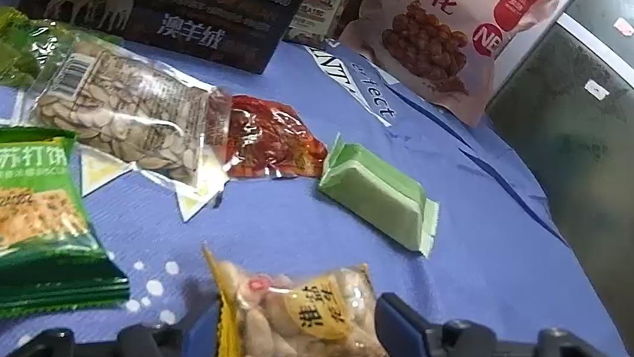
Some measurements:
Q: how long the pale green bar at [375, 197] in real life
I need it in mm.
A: around 86mm
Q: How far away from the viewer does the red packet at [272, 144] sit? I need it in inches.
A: around 10.0in
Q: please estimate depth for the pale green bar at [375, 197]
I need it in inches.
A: around 10.2in
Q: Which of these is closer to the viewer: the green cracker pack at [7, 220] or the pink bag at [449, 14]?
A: the green cracker pack
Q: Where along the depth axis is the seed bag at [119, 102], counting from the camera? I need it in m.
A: around 0.199m
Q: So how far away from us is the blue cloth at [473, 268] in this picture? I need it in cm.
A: around 29.2cm
